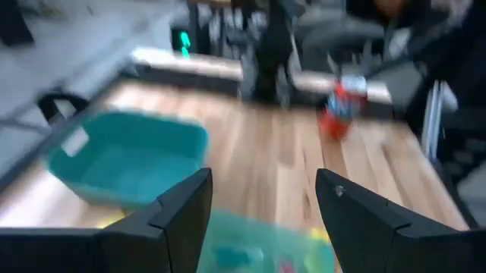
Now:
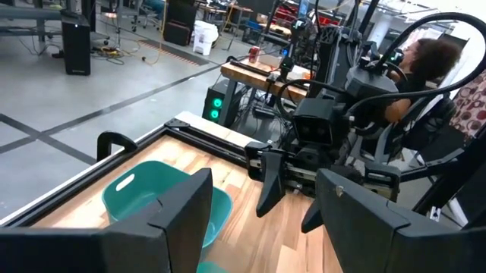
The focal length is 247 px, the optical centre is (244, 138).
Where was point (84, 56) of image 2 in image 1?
[17, 21]
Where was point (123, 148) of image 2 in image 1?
[72, 107]
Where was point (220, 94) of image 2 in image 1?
[185, 28]
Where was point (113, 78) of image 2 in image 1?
[63, 40]
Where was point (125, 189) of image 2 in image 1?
[81, 153]
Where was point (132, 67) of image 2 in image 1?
[81, 24]
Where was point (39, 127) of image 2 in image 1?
[0, 114]
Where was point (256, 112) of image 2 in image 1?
[230, 44]
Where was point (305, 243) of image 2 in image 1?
[304, 157]
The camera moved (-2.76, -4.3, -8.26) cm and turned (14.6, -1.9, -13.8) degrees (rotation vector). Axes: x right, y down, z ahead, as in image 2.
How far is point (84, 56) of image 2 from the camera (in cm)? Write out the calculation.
Same point in image 1: (17, 21)
Lens distortion: small
Corrected for the turn = (17, 21) rotated by (-14.6, 1.9, 13.8) degrees = (76, 51)
Parallax in x = 76 - 84 = -8 px, too small to triangulate
Depth ≈ 291.2 cm
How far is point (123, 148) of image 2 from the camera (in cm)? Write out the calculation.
Same point in image 1: (72, 107)
Lens distortion: small
Corrected for the turn = (72, 107) rotated by (-14.6, 1.9, 13.8) degrees = (91, 132)
Parallax in x = 91 - 123 = -32 px
Pixels from centre = 91 - 244 = -153 px
Depth = (focal length * move right - pixels from centre * move ahead) / parallax = (247 * (-2.76) - (-153) * (-8.26)) / (-32) = (-681.72 - 1263.78) / (-32) = -1945.5 / (-32) = 60.8 cm
